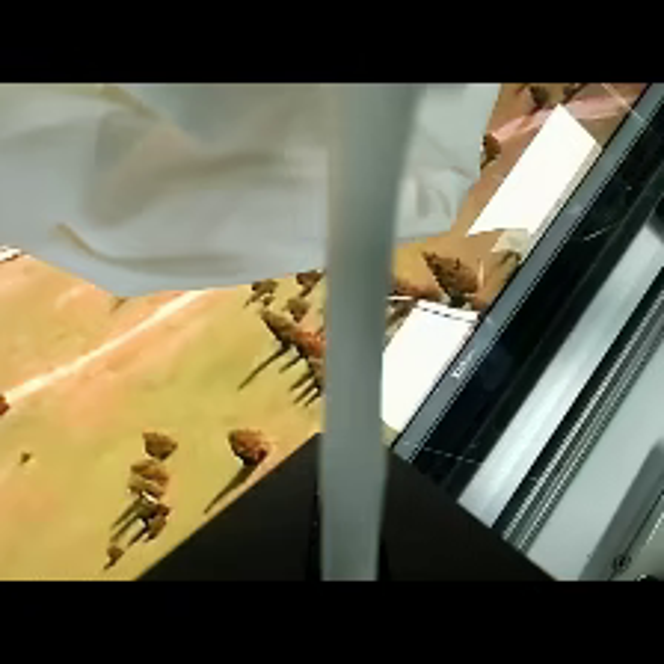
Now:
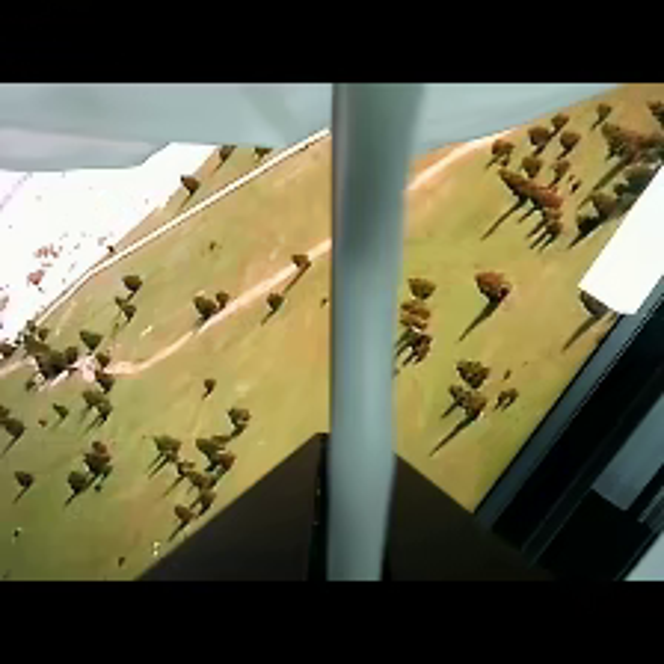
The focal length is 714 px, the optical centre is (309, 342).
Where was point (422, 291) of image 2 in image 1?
[161, 450]
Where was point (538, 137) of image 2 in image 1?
[304, 277]
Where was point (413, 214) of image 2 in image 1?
[154, 355]
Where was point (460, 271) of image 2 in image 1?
[209, 427]
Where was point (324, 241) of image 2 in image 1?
[30, 381]
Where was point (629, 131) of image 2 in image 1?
[403, 281]
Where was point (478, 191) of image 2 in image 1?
[234, 333]
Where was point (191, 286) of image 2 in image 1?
out of view
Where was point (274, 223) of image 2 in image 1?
out of view
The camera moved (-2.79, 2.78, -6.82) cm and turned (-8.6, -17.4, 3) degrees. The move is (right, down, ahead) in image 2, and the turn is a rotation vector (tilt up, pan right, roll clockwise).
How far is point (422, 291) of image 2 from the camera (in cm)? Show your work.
In image 1: (161, 450)
Lens distortion: small
Corrected for the turn = (161, 450) rotated by (8.6, 17.4, -3) degrees = (384, 342)
Disparity in y = 342 - 291 = 51 px
Pixels from centre = 342 - 342 = 0 px
Depth = (focal length * move down - pixels from centre * move ahead) / disparity = (714 * 2.78 - 0 * (-6.82)) / 51 = (1984.92 - 0) / 51 = 1984.92 / 51 = 38.9 cm
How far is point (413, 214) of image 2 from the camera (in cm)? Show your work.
In image 1: (154, 355)
Lens distortion: small
Corrected for the turn = (154, 355) rotated by (8.6, 17.4, -3) degrees = (371, 250)
Disparity in x = 371 - 413 = -42 px
Pixels from centre = 371 - 309 = 62 px
Depth = (focal length * move right - pixels from centre * move ahead) / disparity = (714 * (-2.79) - 62 * (-6.82)) / (-42) = (-1992.06 - (-422.84)) / (-42) = -1569.22 / (-42) = 37.4 cm
